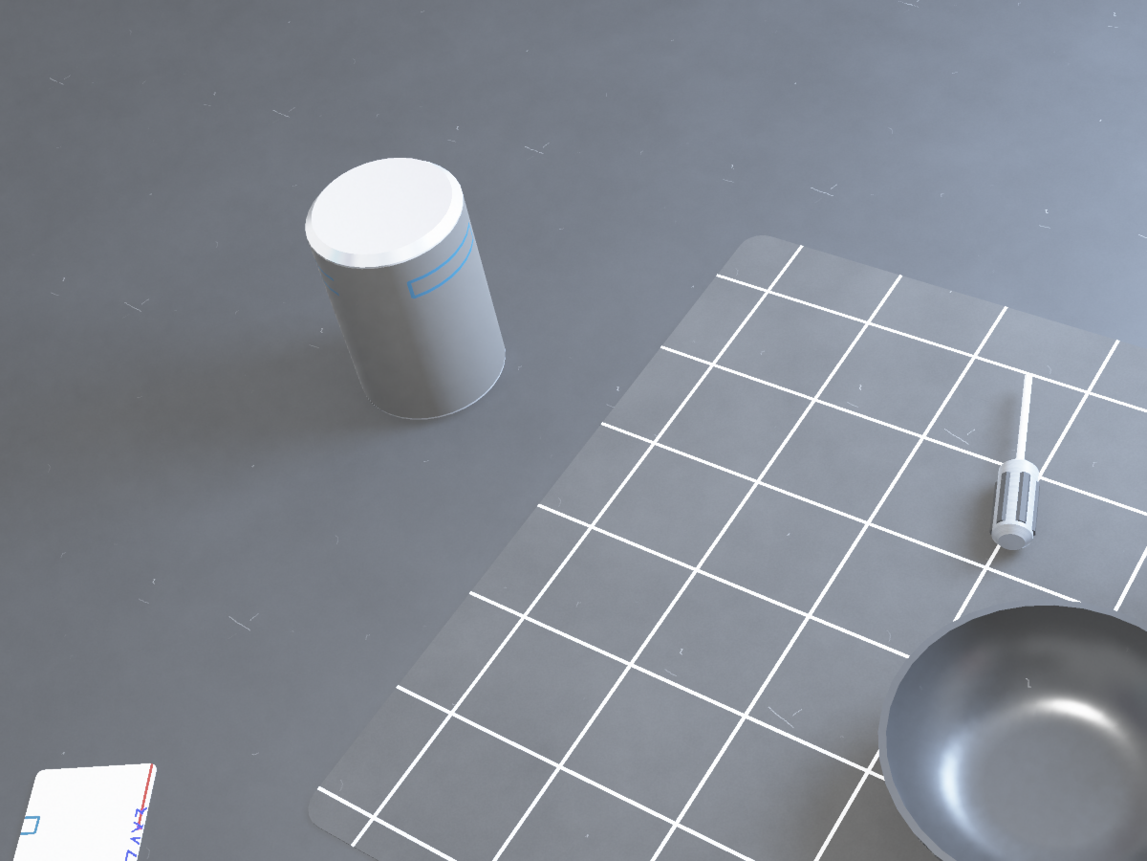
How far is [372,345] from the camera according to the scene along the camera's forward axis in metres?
0.809

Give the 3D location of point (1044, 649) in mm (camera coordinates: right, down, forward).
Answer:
(186, 86, 683)

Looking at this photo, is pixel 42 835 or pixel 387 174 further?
pixel 387 174

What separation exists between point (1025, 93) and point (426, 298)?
1.206 ft

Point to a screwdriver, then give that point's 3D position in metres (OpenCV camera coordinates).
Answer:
[1016,491], at (0.189, 0.026, 0.737)

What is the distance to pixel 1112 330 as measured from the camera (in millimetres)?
813

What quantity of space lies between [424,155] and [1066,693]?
1.603ft

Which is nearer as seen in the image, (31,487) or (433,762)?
(433,762)

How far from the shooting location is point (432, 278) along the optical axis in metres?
0.781

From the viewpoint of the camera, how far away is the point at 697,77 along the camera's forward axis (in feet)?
3.259

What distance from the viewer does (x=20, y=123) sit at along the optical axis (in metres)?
1.072

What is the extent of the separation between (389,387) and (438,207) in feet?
0.321

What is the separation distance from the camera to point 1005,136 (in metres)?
0.916

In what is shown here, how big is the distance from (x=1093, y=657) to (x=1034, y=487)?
0.300 ft

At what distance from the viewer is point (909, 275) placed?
859mm

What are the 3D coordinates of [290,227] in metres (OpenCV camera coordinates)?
(-0.158, -0.113, 0.963)

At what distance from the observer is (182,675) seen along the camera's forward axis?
76.7cm

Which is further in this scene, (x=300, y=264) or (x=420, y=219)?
(x=300, y=264)
